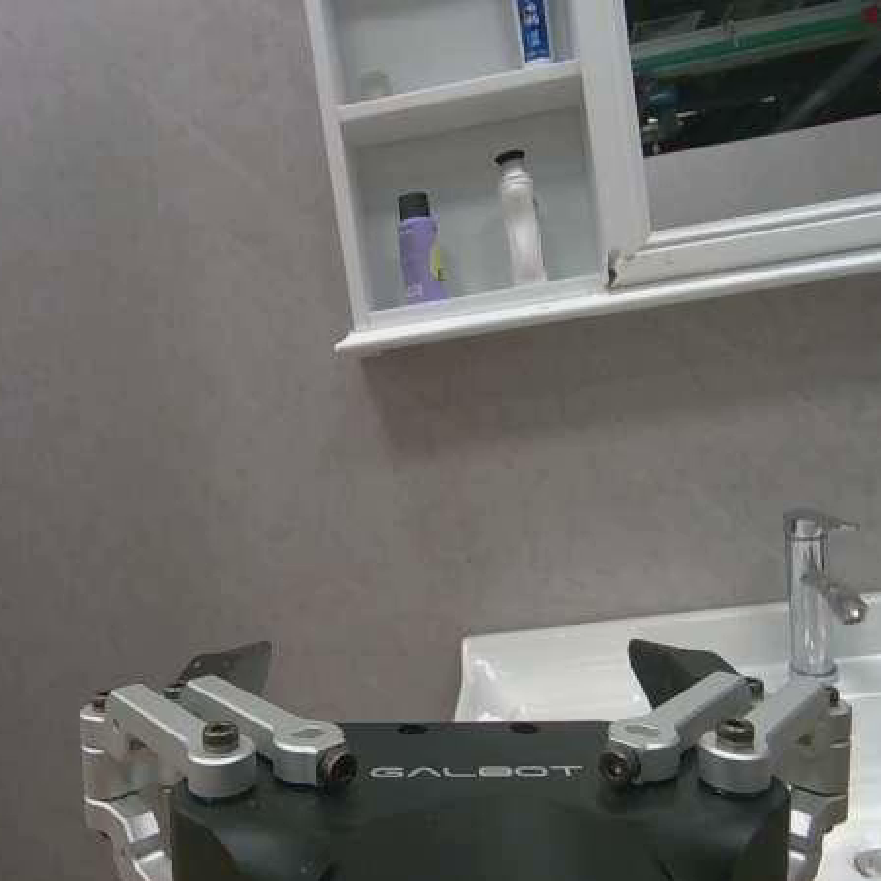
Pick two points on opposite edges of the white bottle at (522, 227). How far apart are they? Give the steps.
True span ≈ 14.3 cm
Opposite edges: (511, 151), (530, 282)
Apparent span = √((530 − 511)² + (282 − 151)²) = 132 px
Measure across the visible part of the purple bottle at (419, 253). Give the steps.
True span ≈ 11.4 cm
Opposite edges: (410, 195), (427, 299)
Apparent span = √((427 − 410)² + (299 − 195)²) = 105 px
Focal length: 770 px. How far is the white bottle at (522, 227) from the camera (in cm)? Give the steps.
Depth = focal length × true span ÷ apparent span = 770 × 14.3 ÷ 132 = 83.4 cm
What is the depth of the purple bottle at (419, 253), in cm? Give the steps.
Depth = focal length × true span ÷ apparent span = 770 × 11.4 ÷ 105 = 83.6 cm
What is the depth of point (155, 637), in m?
1.035
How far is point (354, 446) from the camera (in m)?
0.960
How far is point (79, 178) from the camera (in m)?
0.967
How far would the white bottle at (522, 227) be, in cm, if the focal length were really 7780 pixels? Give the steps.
Depth = focal length × true span ÷ apparent span = 7780 × 14.3 ÷ 132 = 842.8 cm
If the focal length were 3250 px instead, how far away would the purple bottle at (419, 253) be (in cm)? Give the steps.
Depth = focal length × true span ÷ apparent span = 3250 × 11.4 ÷ 105 = 352.9 cm
